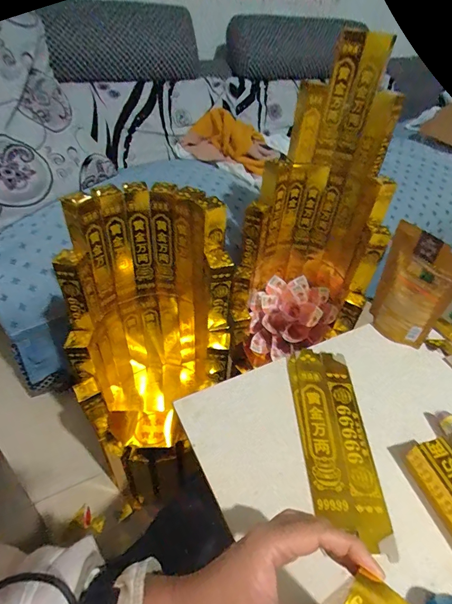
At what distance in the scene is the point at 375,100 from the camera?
65.1 centimetres

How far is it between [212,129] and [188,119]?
9.3 cm

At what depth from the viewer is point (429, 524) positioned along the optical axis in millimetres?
411

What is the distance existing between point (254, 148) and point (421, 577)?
3.906 ft

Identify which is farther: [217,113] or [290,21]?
[290,21]

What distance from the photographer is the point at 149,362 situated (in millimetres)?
907

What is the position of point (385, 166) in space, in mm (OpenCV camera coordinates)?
(599, -506, 1328)

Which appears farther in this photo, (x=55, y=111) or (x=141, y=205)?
(x=55, y=111)

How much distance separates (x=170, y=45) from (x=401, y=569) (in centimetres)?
154.7

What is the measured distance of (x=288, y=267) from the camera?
0.937 meters

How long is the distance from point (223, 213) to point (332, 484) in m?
0.425

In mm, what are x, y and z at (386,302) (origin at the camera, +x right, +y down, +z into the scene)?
(268, 1, 593)

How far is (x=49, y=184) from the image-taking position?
1.021 m

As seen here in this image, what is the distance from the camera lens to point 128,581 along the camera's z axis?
0.277 metres

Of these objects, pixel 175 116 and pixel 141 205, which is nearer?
pixel 141 205

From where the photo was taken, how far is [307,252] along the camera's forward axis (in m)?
0.918

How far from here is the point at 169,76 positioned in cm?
124.0

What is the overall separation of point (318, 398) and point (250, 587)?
0.986ft

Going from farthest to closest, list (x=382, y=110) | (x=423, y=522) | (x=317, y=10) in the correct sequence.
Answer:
1. (x=317, y=10)
2. (x=382, y=110)
3. (x=423, y=522)

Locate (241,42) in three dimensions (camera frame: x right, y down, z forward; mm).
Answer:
(59, -1014, 1384)

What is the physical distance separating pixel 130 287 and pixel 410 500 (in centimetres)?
57.4

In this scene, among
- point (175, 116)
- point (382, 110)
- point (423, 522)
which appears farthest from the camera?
point (175, 116)

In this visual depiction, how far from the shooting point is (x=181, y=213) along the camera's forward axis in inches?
24.70
